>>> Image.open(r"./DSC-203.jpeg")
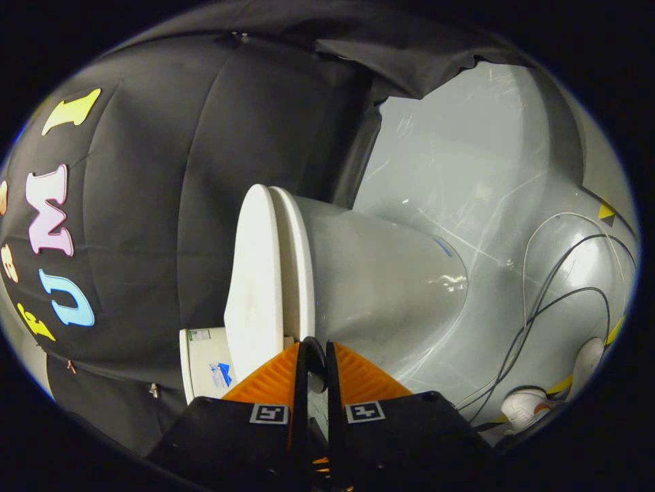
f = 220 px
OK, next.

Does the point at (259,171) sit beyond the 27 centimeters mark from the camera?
yes
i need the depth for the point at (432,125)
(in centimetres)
44.7 centimeters
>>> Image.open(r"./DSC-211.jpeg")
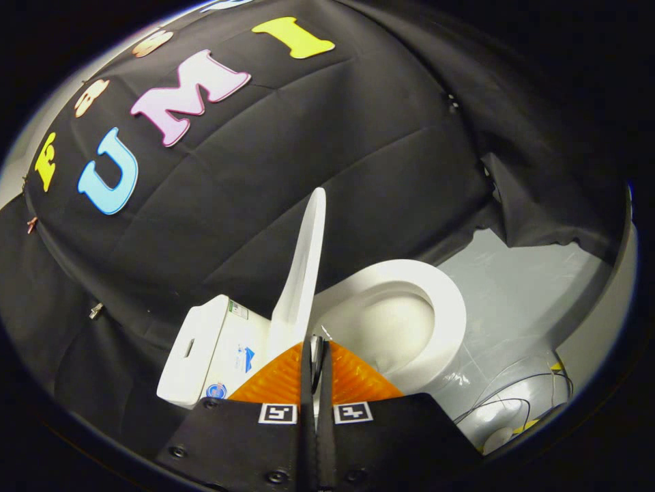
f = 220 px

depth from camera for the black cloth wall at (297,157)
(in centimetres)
62.4 centimeters
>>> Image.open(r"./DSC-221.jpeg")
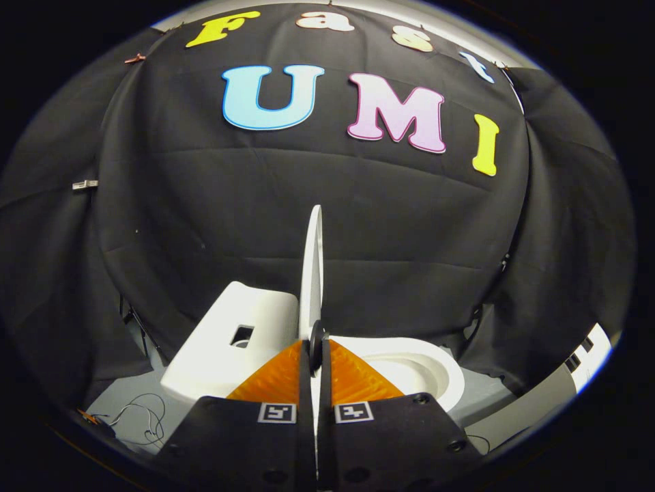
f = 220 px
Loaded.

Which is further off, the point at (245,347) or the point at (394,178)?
the point at (394,178)
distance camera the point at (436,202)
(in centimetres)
74.6 centimeters
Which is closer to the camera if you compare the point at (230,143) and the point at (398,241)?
the point at (230,143)
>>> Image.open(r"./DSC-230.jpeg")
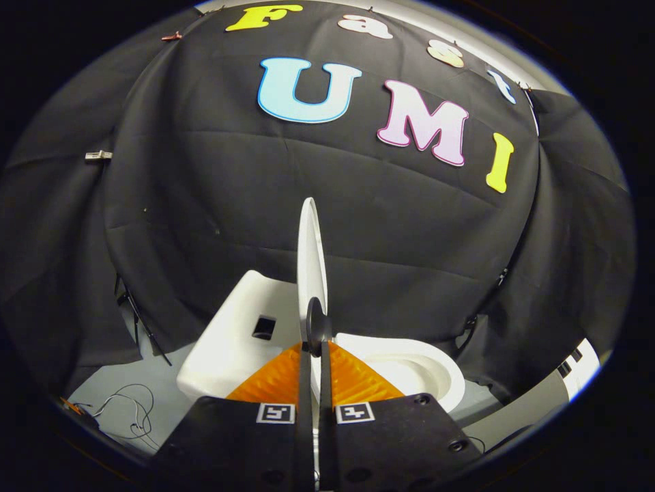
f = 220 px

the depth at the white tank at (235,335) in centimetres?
31.5 centimeters
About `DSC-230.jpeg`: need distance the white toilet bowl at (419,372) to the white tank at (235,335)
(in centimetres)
61.0 centimeters
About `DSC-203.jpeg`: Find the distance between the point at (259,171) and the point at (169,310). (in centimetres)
66.3 centimeters
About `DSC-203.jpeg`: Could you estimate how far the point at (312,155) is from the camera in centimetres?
66.2 centimeters
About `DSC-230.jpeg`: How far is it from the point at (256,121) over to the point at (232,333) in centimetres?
65.2 centimeters
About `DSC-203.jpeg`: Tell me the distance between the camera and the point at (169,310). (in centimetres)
65.7 centimeters
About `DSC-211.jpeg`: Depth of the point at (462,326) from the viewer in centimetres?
31.0 centimeters
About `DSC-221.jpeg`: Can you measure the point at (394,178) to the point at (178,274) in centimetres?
86.8 centimeters
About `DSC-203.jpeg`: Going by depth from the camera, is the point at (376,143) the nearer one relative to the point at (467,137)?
no
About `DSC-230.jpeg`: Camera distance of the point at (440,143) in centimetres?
66.3 centimeters
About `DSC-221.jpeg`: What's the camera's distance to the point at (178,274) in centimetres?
70.1 centimeters
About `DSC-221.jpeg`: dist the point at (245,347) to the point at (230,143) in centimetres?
63.6 centimeters
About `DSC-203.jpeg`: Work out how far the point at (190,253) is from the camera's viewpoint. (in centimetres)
62.3 centimeters
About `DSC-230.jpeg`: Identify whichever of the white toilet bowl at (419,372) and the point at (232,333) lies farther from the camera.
the white toilet bowl at (419,372)
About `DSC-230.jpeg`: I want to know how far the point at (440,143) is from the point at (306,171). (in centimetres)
50.8 centimeters
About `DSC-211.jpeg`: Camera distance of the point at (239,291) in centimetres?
78.5 centimeters
